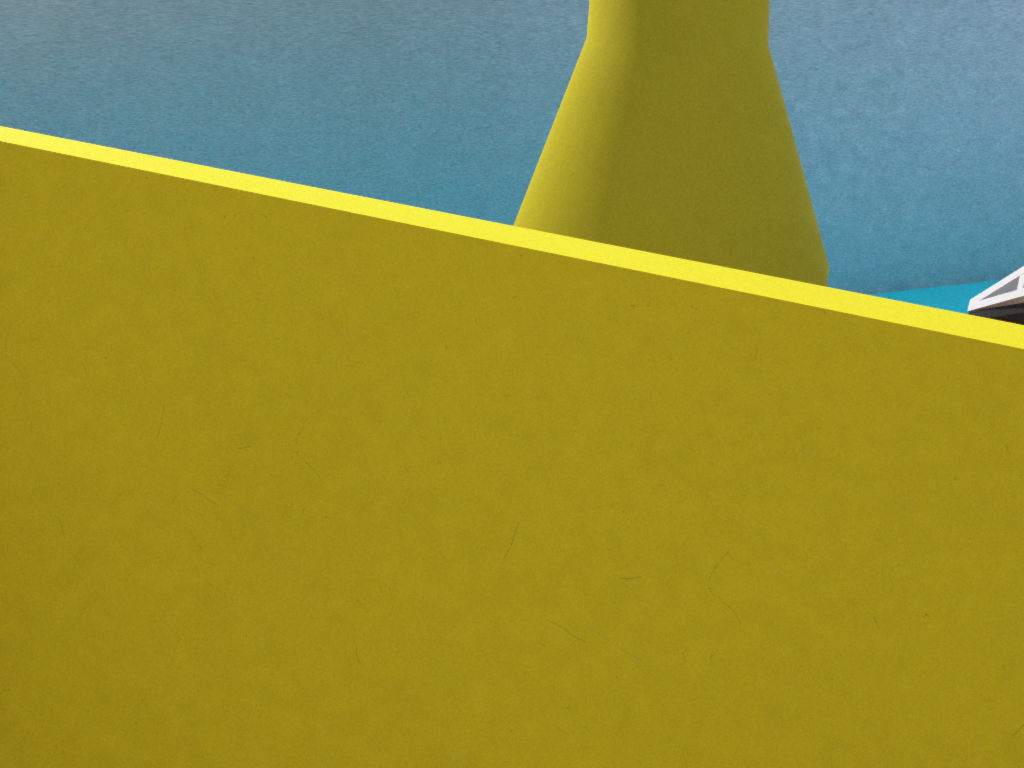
the spot at pixel (601, 203) camera depth (centimeters): 24.8
depth to the spot at pixel (147, 86) (centimeters): 232.8
depth reading for the spot at pixel (546, 767) (centimeters): 17.1
the spot at pixel (803, 129) depth from viewpoint (centimeters): 282.5
the spot at pixel (674, 117) z-depth (centimeters): 24.5
